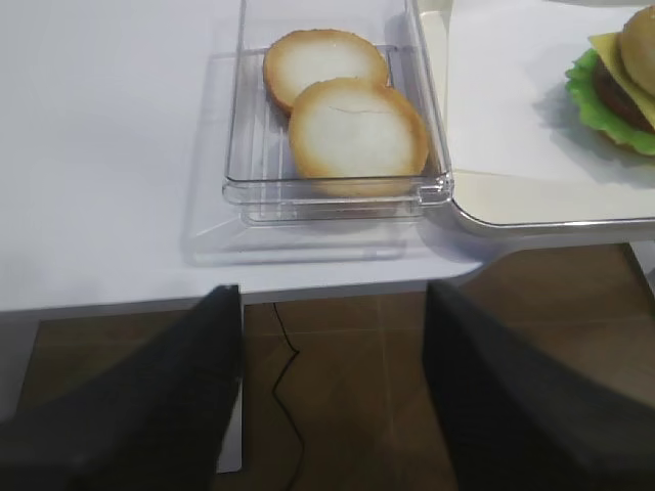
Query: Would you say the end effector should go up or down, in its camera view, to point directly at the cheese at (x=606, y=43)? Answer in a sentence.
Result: Per the wrist feed, pointing the jaws at the cheese at (x=606, y=43) needs a move up.
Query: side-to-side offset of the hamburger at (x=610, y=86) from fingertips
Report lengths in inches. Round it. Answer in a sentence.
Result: In the left-right direction, the hamburger at (x=610, y=86) is displaced from the claw by 8 inches right.
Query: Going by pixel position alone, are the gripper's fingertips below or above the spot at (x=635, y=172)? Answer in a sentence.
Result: In the photo, the gripper's fingertips are below the spot at (x=635, y=172).
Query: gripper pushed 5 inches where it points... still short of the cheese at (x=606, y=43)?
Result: Yes
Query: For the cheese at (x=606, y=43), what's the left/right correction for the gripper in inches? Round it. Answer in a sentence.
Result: Lining my fingers up with the cheese at (x=606, y=43) takes a sideways move of 8 inches right.
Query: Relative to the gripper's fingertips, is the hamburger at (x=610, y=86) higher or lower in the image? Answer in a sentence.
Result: The hamburger at (x=610, y=86) is higher in the image.
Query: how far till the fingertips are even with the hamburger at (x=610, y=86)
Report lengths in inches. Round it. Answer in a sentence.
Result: The axial distance from the jaws to the hamburger at (x=610, y=86) is 10 inches.
